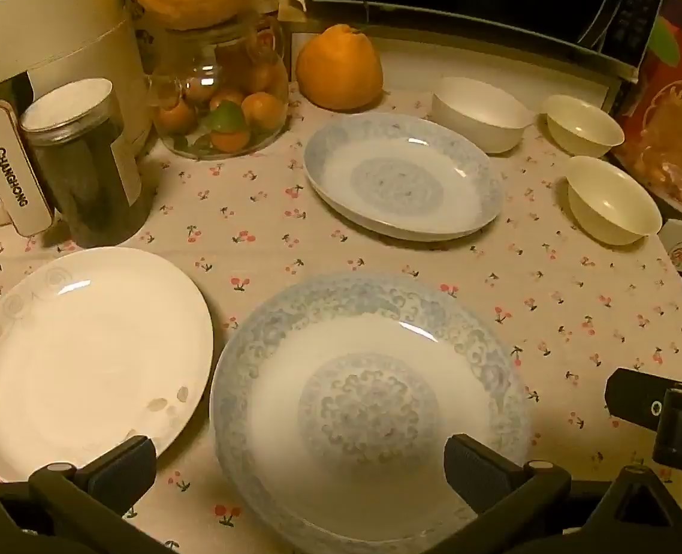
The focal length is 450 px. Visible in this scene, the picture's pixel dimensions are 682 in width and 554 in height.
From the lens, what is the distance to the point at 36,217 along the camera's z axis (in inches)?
10.85

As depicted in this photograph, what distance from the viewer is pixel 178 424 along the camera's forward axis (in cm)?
21.1

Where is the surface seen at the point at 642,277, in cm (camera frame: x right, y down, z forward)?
(28.9, -1.0, 35.6)

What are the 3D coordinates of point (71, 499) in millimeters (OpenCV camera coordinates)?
(-52, 42, 67)

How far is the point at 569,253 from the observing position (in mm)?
363

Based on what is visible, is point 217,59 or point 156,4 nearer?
point 156,4

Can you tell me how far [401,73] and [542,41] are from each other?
21.3 cm

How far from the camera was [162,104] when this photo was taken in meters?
0.34

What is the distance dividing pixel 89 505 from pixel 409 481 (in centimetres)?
18.3

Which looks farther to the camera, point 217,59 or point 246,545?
point 217,59

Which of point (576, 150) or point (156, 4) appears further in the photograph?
point (576, 150)

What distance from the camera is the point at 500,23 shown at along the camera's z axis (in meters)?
0.43

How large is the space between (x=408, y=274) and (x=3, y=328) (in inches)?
11.40

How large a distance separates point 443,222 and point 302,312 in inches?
6.03

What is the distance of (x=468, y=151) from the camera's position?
1.319 feet

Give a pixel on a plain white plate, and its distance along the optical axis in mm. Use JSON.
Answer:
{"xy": [87, 360], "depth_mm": 244}

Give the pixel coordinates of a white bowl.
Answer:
(480, 114)

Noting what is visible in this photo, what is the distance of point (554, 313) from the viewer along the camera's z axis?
0.31 m

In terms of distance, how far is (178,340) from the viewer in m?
0.25

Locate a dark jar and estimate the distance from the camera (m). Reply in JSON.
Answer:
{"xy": [82, 162], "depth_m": 0.257}
